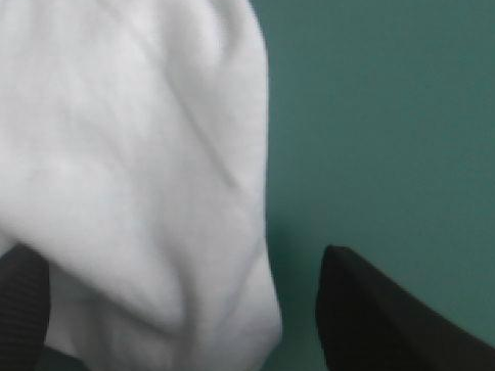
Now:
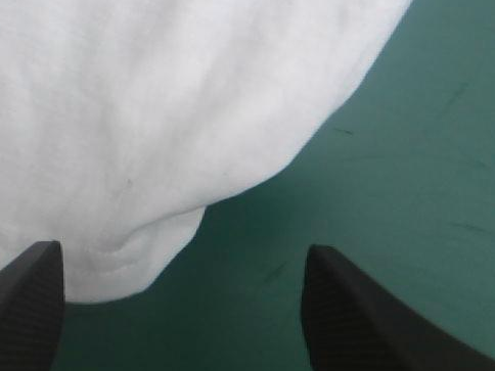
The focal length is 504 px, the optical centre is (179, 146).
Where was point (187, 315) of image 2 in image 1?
out of view
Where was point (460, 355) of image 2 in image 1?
on the gripper
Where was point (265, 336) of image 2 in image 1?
out of view
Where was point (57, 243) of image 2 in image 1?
on the gripper
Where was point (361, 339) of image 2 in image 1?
on the gripper
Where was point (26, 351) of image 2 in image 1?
on the gripper
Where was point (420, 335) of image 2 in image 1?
on the gripper
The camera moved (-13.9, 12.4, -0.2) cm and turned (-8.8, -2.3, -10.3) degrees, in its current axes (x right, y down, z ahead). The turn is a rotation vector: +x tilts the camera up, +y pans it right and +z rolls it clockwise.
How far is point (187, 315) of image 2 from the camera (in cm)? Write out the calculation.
Match in image 1: out of view, so can't triangulate
Depth ~ 17.5 cm
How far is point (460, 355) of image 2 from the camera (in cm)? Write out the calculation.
Match in image 1: it moves with the camera, so can't triangulate
Depth ~ 7.6 cm
